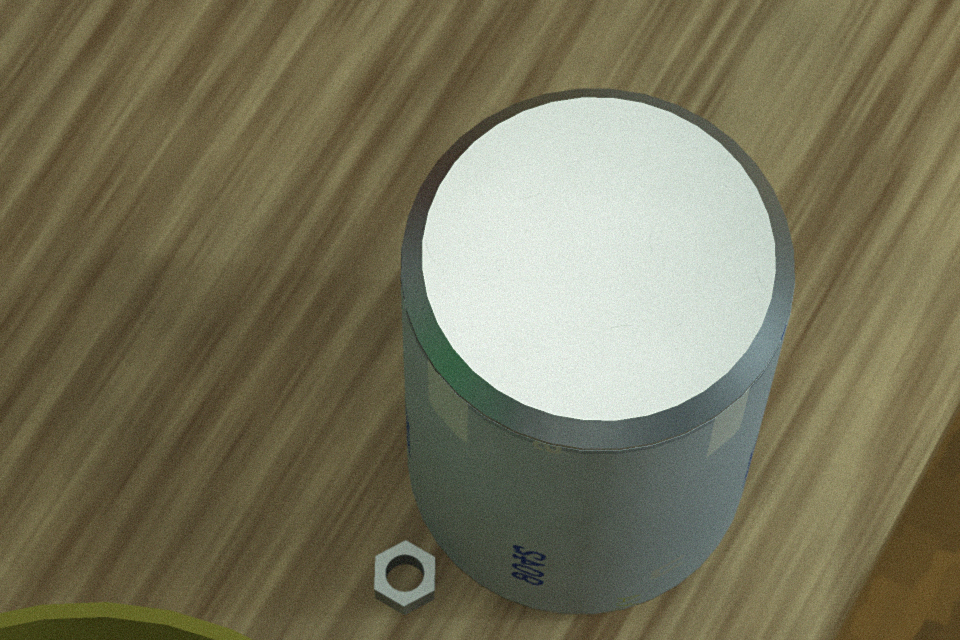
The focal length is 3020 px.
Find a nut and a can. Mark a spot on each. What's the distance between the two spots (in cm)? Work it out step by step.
Nut: at (402, 558), depth: about 65.0 cm
Can: at (589, 345), depth: about 55.5 cm
Gap across the image: about 5.9 cm
Depth gap = 65.0 - 55.5 = 9.5 cm
Total distance = sqrt(gap across the image^2 + depth gap^2) = sqrt(5.9^2 + 9.5^2) = 11.2 cm
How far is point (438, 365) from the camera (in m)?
0.557
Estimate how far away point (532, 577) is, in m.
0.626
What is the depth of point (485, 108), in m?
0.697
